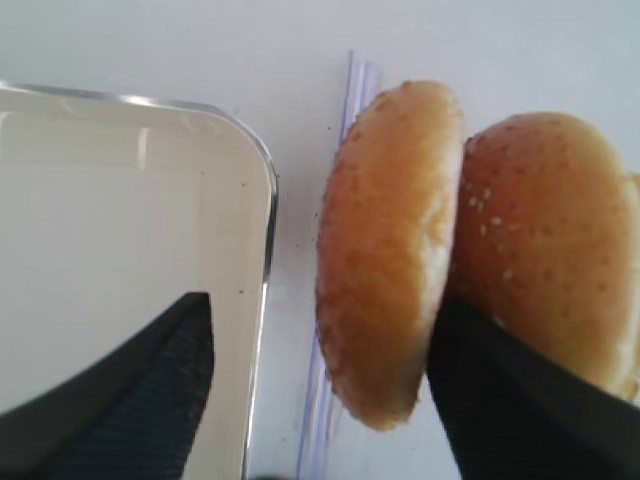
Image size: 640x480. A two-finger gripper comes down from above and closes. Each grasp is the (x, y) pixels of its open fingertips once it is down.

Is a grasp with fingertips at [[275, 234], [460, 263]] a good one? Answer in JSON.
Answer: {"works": true}

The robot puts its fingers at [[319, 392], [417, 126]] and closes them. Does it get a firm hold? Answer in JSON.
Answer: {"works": false, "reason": "slips"}

